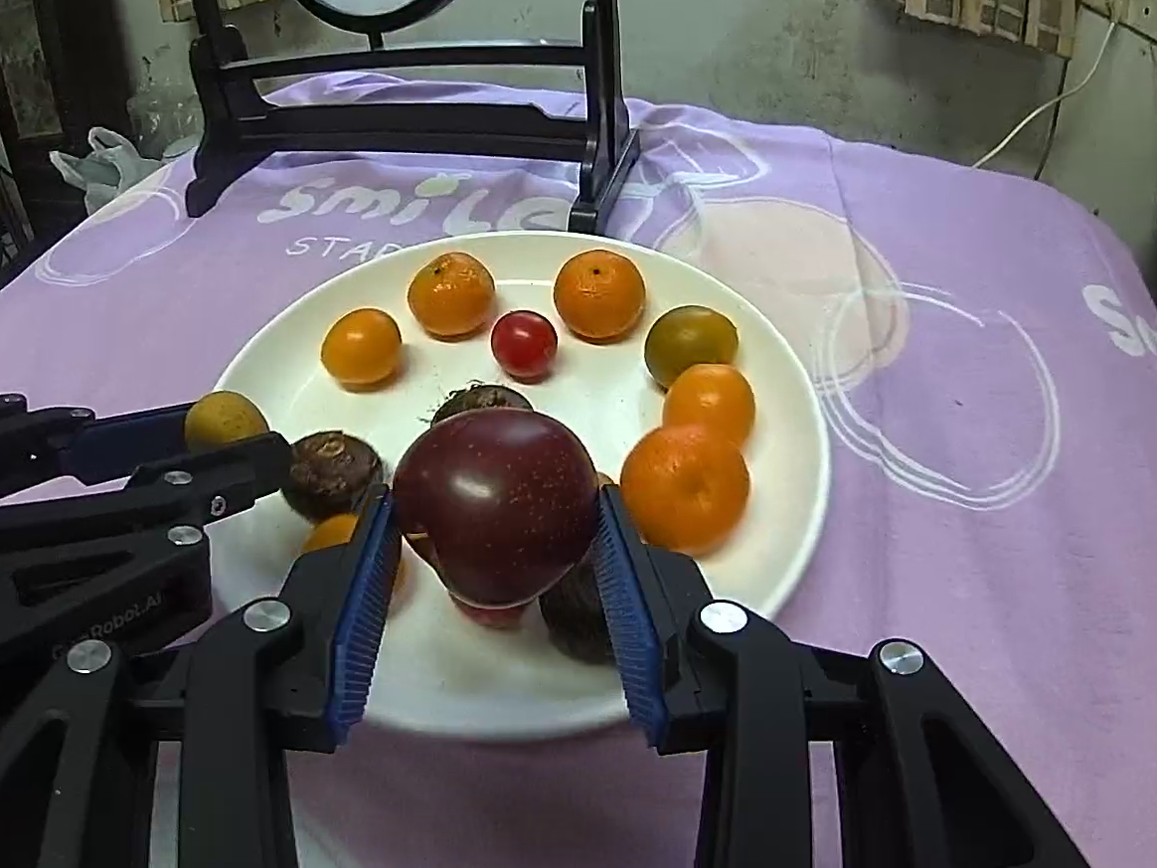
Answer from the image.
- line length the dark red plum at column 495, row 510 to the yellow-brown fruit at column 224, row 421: 106 millimetres
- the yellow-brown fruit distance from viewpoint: 168 millimetres
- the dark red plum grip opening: 35 millimetres
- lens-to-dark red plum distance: 100 millimetres
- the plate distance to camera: 209 millimetres
